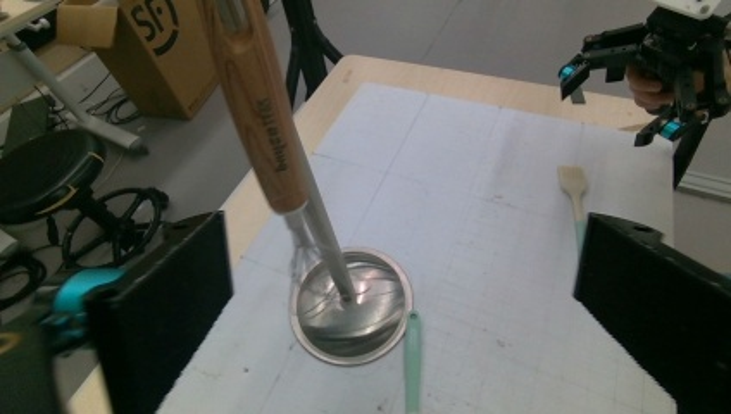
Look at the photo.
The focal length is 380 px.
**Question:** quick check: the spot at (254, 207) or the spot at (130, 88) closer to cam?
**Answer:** The spot at (254, 207).

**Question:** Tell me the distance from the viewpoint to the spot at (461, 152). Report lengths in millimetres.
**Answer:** About 570 millimetres.

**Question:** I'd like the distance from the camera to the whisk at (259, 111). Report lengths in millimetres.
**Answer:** About 140 millimetres.

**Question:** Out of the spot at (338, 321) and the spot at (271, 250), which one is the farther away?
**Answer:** The spot at (271, 250).

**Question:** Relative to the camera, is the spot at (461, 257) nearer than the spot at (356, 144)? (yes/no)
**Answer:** Yes.

